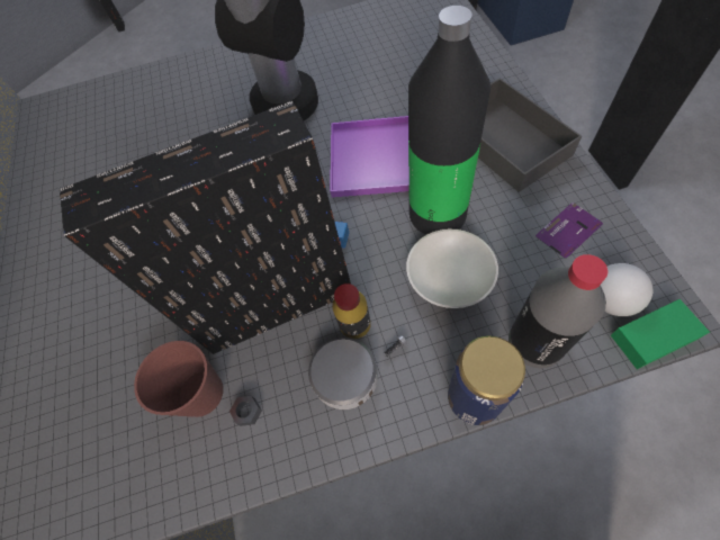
Distance of the tray seen at <369, 156> from the lens in m? Just the number.
0.747
Say whether pixel <98, 201> sits closer to the lens than pixel <617, 335> does.
yes
Range to the bottle seen at <446, 125> in m? Just the number.
0.471
Which of pixel <691, 315> and the jar seen at <485, 379> is at the greater distance from the camera?
pixel <691, 315>
In this picture, how far from the camera is pixel <383, 134> in m? Just the number.
0.768
Is the distance from the camera to pixel <264, 302> smaller than the distance from the camera to pixel <137, 264>?
no
Give me the range from the camera to pixel <190, 299>. I need it in m. Just the number.
0.483
I want to know how far the jar seen at <485, 379> is from the tray seen at <369, 156>. I need it in m. Just the number.
0.453
